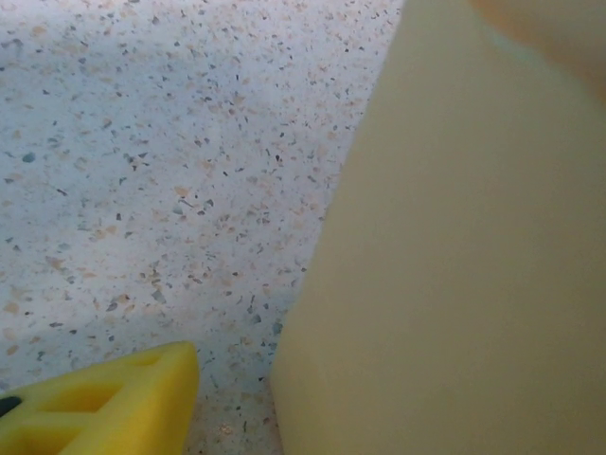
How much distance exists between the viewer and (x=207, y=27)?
0.148m

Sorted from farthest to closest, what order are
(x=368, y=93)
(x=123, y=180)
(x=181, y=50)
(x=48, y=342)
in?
(x=368, y=93) > (x=181, y=50) > (x=123, y=180) > (x=48, y=342)

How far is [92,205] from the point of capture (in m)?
0.109

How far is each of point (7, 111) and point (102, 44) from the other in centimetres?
4.0

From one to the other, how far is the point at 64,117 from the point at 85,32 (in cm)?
3.7

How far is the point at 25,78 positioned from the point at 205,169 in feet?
0.209

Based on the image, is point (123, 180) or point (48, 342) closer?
point (48, 342)

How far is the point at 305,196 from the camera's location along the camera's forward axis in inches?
5.19

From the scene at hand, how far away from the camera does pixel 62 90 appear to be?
120mm

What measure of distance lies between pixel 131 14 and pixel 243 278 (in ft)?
0.364

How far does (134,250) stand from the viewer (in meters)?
0.108

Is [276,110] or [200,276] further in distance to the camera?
[276,110]

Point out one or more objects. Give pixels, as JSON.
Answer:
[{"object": "tall box panel", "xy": [454, 265]}]

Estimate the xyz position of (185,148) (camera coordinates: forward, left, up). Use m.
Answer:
(0.125, 0.040, 0.027)

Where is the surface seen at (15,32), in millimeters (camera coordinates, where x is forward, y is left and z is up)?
(122, 96, 65)

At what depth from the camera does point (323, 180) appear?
5.39 inches

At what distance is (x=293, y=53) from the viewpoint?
0.515 ft

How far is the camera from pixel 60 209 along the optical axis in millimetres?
106
